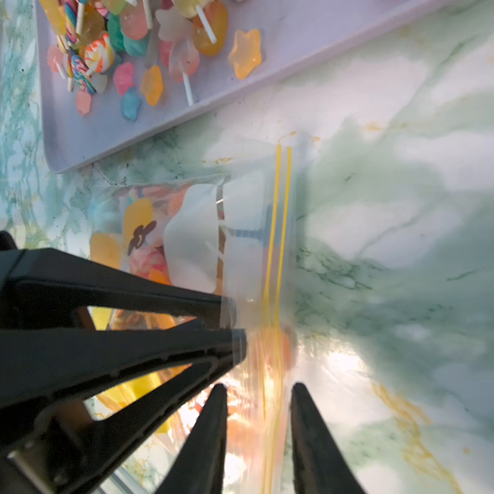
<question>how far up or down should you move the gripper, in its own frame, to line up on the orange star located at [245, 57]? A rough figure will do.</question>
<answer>10 centimeters up.</answer>
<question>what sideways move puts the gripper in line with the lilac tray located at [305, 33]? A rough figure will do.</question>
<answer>2 centimeters right.</answer>
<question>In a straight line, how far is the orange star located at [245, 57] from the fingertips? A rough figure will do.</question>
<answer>14 centimeters.</answer>
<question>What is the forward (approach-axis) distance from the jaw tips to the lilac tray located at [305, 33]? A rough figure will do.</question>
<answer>9 centimeters.</answer>
